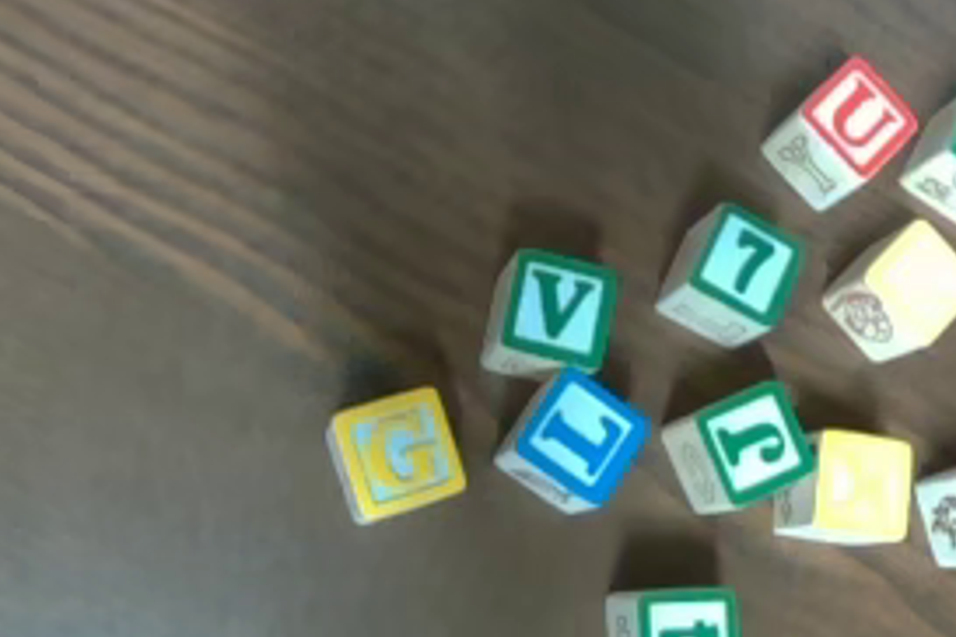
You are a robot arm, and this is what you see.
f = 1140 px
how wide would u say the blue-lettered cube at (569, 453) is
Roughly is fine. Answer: Approx. 3 centimetres.
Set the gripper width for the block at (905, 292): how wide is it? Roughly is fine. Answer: Approx. 4 centimetres.
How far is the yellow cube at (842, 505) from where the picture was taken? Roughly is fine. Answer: Approx. 34 centimetres.
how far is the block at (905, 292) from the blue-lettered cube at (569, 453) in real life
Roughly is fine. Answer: Approx. 12 centimetres.
